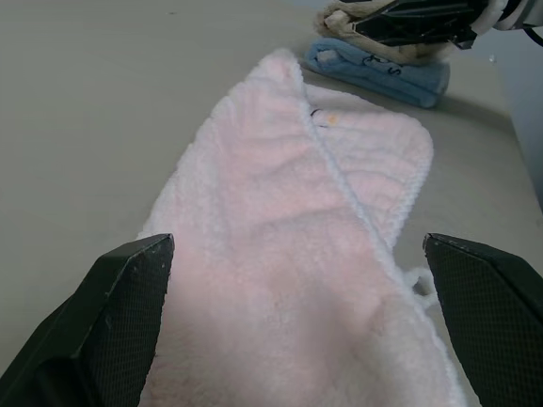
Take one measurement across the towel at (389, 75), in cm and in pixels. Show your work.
Physical span ≈ 15.8 cm
Edge pixels: (305, 57), (446, 88)
Apparent span = √((446 - 305)² + (88 - 57)²) = 144 px
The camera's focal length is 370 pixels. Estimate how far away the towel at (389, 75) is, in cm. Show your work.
Distance from the camera = focal length · physical span / apparent span = 370 · 15.8 / 144 = 40.6 cm
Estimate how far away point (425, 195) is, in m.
0.262
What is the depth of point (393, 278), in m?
0.173
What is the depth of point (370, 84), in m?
0.415
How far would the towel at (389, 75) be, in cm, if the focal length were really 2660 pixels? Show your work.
Distance from the camera = focal length · physical span / apparent span = 2660 · 15.8 / 144 = 291.9 cm
